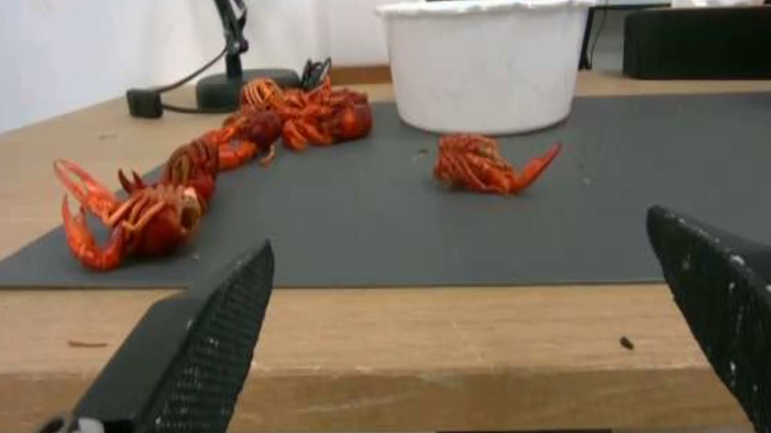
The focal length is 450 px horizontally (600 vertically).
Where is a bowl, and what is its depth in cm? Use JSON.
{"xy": [485, 61], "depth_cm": 38.7}
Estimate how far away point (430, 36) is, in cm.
39.3
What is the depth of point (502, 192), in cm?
29.5
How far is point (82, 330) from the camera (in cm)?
19.4
